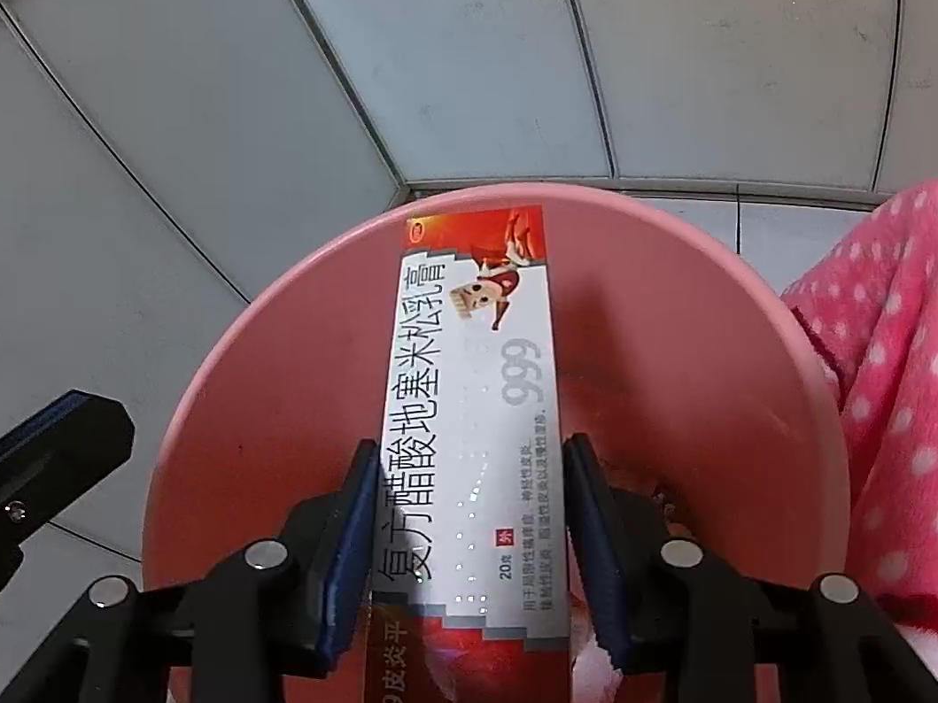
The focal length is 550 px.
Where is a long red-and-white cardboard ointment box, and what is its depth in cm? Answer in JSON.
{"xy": [471, 463], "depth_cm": 10.7}
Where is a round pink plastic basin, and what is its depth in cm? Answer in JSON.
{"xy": [781, 339], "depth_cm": 12.7}
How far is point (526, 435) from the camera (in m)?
0.109
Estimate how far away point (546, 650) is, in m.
0.083
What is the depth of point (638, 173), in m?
0.761
